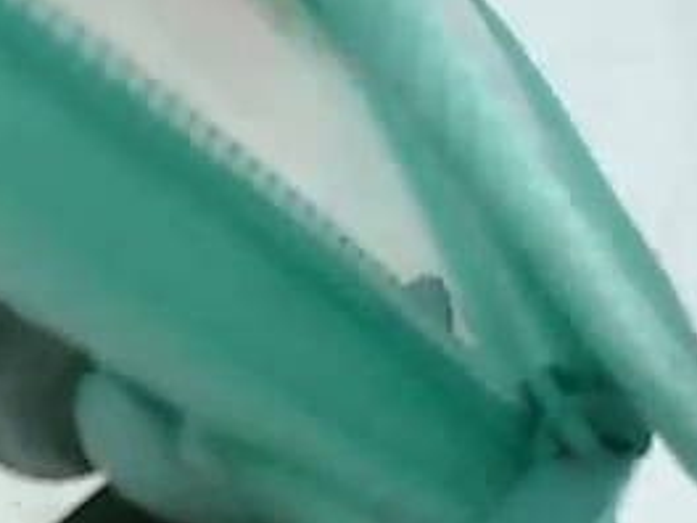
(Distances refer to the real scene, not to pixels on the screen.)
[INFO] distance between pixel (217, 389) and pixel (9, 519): 21.6 centimetres
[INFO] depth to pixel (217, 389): 8.7 centimetres
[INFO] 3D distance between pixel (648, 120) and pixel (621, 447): 29.8 centimetres
